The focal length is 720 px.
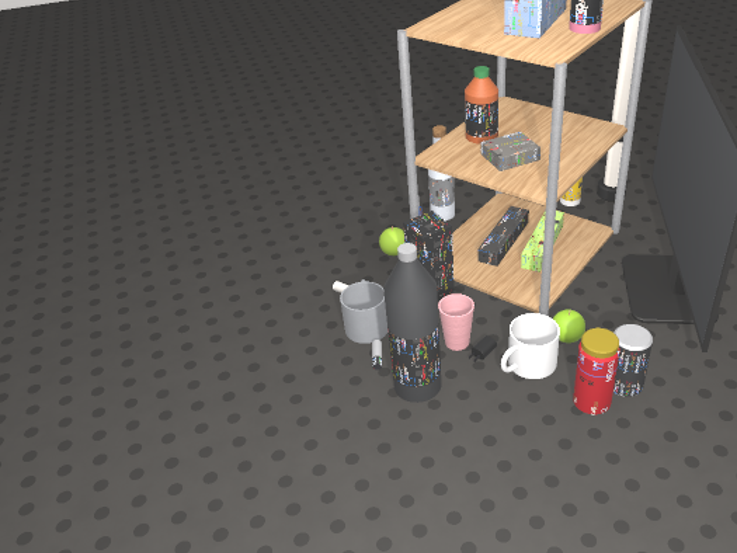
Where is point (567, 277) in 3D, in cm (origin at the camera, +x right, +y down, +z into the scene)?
(42.9, 0.2, 152.2)

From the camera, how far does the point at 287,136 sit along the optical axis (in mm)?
2172

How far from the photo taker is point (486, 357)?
4.496 feet

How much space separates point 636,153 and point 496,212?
0.491 m

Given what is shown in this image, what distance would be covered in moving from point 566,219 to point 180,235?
933 mm

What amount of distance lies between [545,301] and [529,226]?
1.056 ft

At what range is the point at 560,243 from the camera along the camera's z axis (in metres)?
1.619

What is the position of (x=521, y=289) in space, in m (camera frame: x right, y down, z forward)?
(0.324, 0.028, 1.504)

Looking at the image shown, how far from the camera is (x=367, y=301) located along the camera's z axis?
148.1 cm

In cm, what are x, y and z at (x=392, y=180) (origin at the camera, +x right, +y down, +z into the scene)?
(6.5, -25.5, 192.1)

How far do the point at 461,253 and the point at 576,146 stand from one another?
0.354 m

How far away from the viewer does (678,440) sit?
117.0 centimetres

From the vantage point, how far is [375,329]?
141.8 cm

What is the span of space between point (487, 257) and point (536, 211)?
0.246 meters

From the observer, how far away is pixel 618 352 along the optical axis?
45.59 inches

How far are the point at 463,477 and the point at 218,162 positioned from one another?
1.265 metres

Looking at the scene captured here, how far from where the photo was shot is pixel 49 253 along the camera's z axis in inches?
70.64

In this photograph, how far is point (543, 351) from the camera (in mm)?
1271
